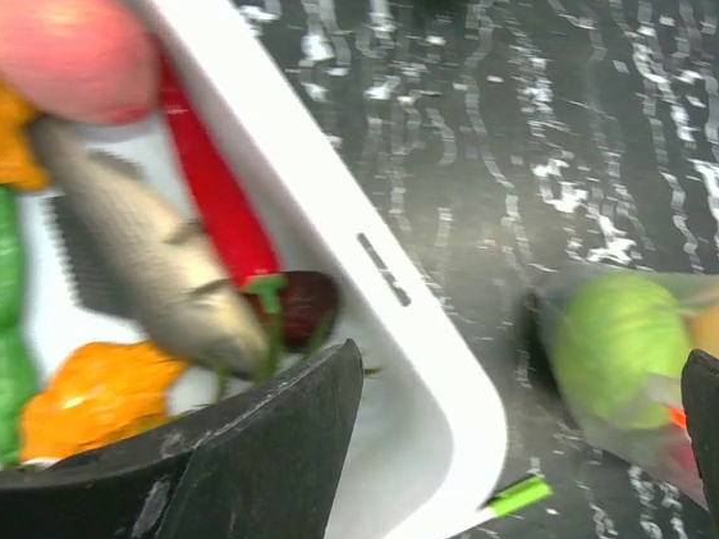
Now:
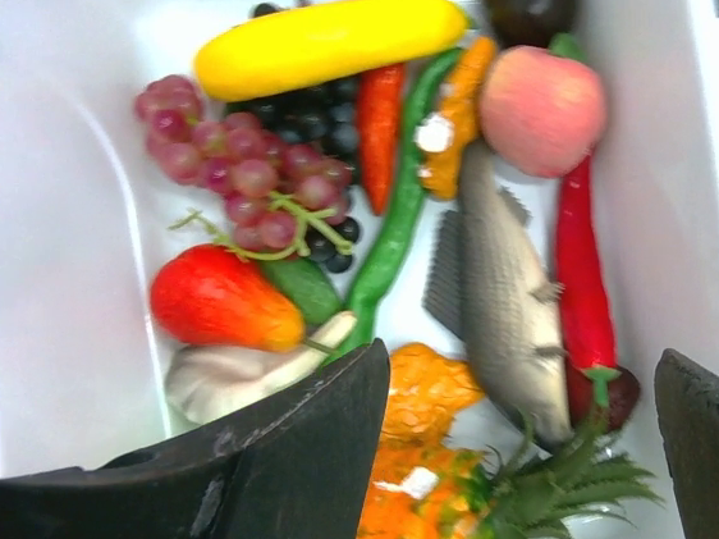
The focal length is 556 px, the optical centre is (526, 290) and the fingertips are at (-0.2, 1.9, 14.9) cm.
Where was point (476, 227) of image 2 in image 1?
[79, 201]
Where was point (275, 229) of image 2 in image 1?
out of view
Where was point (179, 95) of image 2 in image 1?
out of view
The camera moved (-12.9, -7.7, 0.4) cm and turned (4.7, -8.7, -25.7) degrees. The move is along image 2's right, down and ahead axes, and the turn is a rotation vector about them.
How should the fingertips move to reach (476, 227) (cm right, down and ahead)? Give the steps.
Match in image 1: (79, 201)
Lens distortion: small
With the camera's turn undone = (79, 201) rotated by (-4.7, 8.7, 25.7) degrees = (270, 105)
Disparity in x = 270 - 476 = -206 px
Pixels from centre = 270 - 526 = -256 px
Depth = (focal length * move right - pixels from centre * move ahead) / disparity = (556 * (-12.9) - (-256) * 0.4) / (-206) = (-7172.4 - (-102.4)) / (-206) = -7070 / (-206) = 34.3 cm
Right of the camera = (x - centre x) * depth / focal length = (476 - 526) * 34.3 / 556 = -3.1 cm
Down from the camera = (y - centre y) * depth / focal length = (227 - 290) * 34.3 / 556 = -3.9 cm
From the fingertips = (right, down, depth) - fingertips = (-3.1, -3.9, 34.3) - (-0.2, 1.9, 14.9) = (-2.9, -5.8, 19.4) cm
If I closed now, would that point be between the fingertips? no
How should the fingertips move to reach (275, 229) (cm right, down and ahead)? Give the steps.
Match in image 1: out of view, so can't triangulate
Depth: about 27.7 cm
Right of the camera = (x - centre x) * depth / focal length = (275 - 526) * 27.7 / 556 = -12.5 cm
Down from the camera = (y - centre y) * depth / focal length = (229 - 290) * 27.7 / 556 = -3.0 cm
From the fingertips = (right, down, depth) - fingertips = (-12.5, -3.0, 27.7) - (-0.2, 1.9, 14.9) = (-12.3, -4.9, 12.8) cm
If I closed now, would that point be between the fingertips? no
